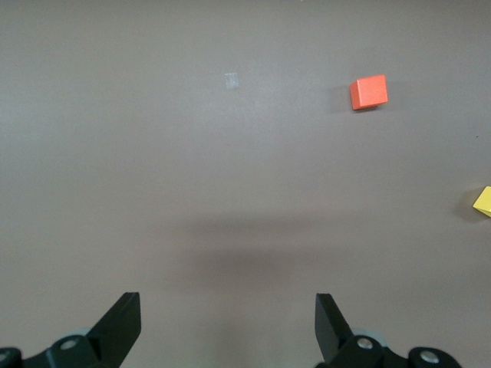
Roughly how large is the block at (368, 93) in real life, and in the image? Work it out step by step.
Physical size ≈ 5.4 cm
Edges: (366, 76), (371, 107)
Size in pixels = √((371 - 366)² + (107 - 76)²) = 31 px
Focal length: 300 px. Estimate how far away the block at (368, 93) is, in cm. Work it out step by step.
Depth = focal length × physical size / size in pixels = 300 × 5.4 / 31 = 52.3 cm
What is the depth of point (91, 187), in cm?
62.4
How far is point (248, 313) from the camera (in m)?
0.640
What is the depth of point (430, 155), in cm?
57.9
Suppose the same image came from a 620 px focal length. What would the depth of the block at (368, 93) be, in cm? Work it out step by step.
Depth = focal length × physical size / size in pixels = 620 × 5.4 / 31 = 108.0 cm
